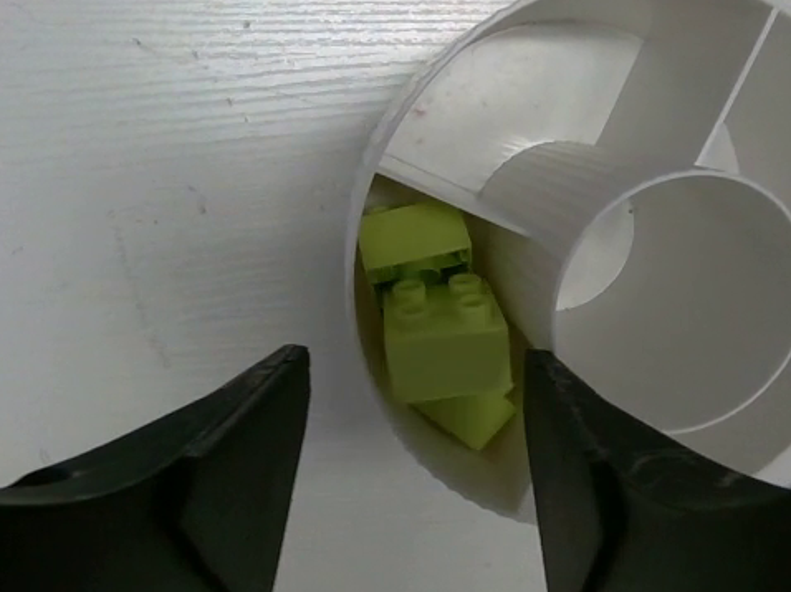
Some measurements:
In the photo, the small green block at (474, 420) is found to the right of the gripper.
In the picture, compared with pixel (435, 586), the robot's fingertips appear higher.
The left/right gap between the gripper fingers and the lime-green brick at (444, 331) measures 0.3 inches to the right.
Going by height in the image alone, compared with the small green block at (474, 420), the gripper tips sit higher.
